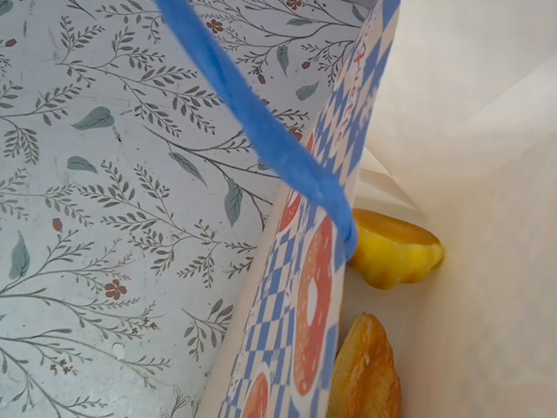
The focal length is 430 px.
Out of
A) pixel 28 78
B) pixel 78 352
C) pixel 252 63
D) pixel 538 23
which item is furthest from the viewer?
pixel 252 63

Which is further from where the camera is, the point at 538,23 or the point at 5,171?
the point at 5,171

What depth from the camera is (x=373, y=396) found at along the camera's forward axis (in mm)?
297

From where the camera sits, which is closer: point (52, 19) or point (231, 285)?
point (231, 285)

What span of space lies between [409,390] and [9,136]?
1.168ft

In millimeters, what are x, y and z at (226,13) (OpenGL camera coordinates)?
(-50, 181, -431)

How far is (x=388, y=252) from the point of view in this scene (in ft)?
1.044

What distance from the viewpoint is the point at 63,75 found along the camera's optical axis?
372 millimetres

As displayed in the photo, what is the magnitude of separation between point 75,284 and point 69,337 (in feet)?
0.116

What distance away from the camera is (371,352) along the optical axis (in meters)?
0.308

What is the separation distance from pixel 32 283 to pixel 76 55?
0.597 ft

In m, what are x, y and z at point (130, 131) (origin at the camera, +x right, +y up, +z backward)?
(-0.124, 0.061, -0.373)

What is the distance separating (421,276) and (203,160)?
0.680ft

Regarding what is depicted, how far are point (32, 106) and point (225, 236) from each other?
0.181 metres

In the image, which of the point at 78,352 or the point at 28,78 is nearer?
the point at 78,352

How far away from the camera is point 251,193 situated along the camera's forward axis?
383 mm

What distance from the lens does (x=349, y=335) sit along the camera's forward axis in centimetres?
32.2

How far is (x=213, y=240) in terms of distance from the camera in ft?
1.192

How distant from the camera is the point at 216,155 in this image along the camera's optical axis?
38.5 cm

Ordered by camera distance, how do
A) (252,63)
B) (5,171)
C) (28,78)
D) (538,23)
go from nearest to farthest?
(538,23)
(5,171)
(28,78)
(252,63)

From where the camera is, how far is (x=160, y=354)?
0.329 meters

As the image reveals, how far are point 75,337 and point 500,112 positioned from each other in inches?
12.43

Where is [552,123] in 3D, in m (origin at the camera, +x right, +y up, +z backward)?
(0.144, 0.042, -0.213)
